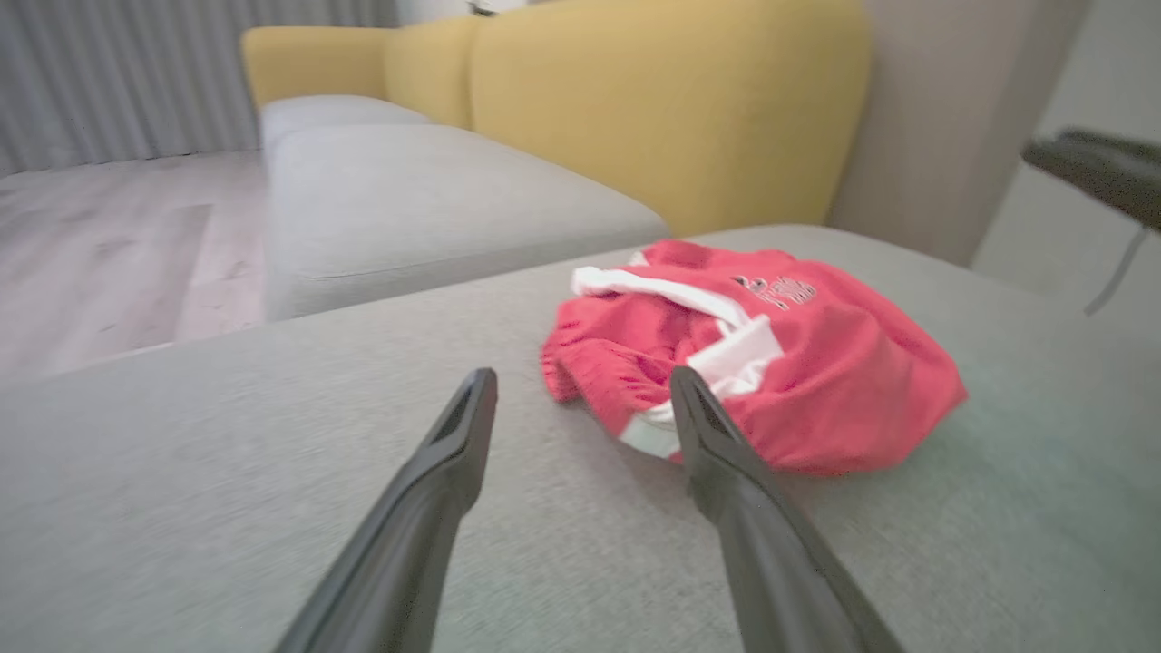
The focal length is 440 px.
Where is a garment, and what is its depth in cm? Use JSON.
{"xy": [832, 379], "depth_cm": 15.0}
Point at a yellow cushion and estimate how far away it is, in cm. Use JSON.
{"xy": [687, 98], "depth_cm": 69.0}
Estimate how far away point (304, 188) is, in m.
0.68
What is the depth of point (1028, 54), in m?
0.58
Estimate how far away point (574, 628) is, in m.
0.14
